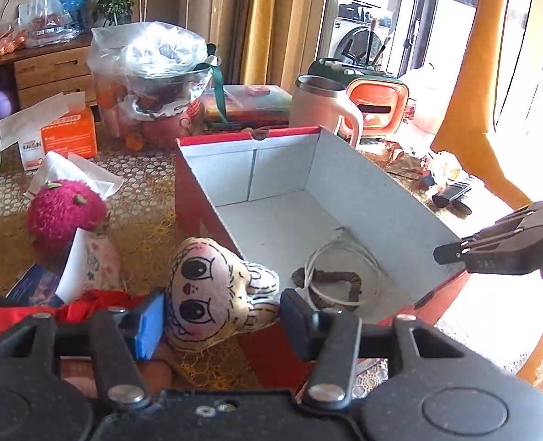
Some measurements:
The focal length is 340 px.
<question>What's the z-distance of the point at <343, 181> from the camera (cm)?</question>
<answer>44.4</answer>
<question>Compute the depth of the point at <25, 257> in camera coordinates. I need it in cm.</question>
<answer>32.5</answer>
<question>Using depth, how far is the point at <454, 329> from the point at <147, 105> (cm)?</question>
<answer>54.7</answer>
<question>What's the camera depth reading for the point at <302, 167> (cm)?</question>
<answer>48.6</answer>
